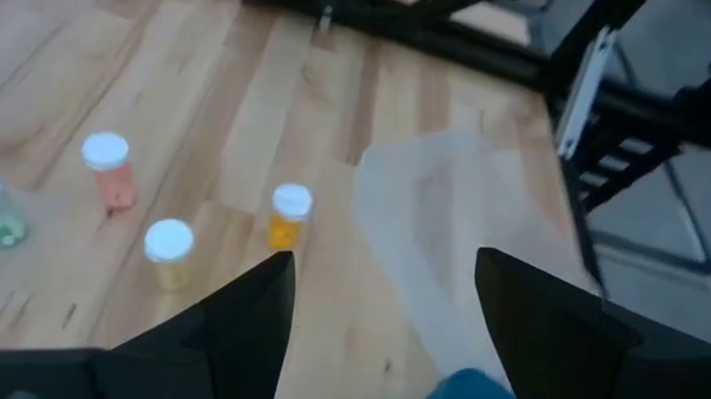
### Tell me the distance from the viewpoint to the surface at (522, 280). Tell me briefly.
8.4 cm.

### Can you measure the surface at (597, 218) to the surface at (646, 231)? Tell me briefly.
approx 24.5 cm

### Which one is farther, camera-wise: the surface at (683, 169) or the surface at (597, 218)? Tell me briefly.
I think the surface at (683, 169).

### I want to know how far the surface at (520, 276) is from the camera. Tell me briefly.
I'd estimate 8.6 cm.

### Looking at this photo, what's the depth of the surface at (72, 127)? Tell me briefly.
Estimated at 32.8 cm.

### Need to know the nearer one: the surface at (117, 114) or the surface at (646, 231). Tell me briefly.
The surface at (117, 114).

